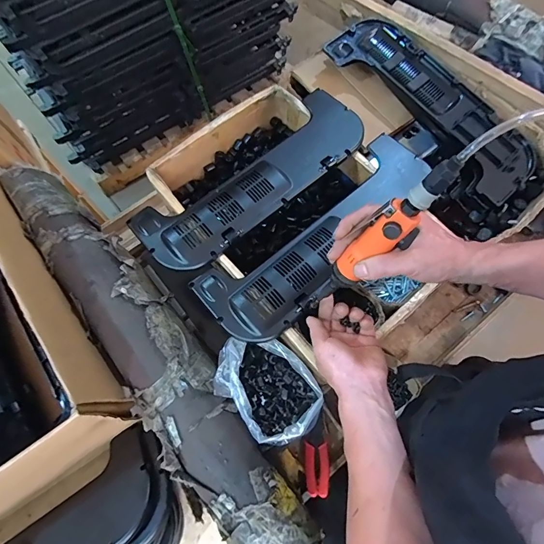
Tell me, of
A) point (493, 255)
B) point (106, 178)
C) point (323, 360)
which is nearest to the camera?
point (493, 255)

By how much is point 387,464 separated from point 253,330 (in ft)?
0.88

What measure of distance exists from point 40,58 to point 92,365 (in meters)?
1.04

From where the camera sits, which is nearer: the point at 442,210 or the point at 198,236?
the point at 198,236

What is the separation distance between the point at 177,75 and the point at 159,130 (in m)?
0.28

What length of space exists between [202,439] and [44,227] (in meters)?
0.47

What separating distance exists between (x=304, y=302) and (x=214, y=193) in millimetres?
264

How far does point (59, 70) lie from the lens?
3.815 feet

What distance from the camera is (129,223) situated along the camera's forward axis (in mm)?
666

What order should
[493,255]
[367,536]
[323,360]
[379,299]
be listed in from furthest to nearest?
[379,299], [323,360], [493,255], [367,536]

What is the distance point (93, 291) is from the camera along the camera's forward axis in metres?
0.61

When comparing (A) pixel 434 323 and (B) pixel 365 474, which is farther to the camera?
(A) pixel 434 323

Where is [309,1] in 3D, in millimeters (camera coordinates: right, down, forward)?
(105, -756, 1015)

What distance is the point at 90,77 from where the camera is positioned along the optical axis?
1.28 meters

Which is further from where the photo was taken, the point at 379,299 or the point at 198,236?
the point at 379,299

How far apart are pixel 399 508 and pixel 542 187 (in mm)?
727

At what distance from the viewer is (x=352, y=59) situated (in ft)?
2.55

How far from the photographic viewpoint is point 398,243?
1.373 ft

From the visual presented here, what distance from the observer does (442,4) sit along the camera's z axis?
88.7cm

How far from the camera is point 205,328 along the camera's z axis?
0.83m

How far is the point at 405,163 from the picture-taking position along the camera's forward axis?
683 millimetres

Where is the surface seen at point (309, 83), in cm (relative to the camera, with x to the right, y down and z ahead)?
(8.6, -42.9, 82.8)

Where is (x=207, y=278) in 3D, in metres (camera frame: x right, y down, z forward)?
(-0.110, 0.010, 0.619)
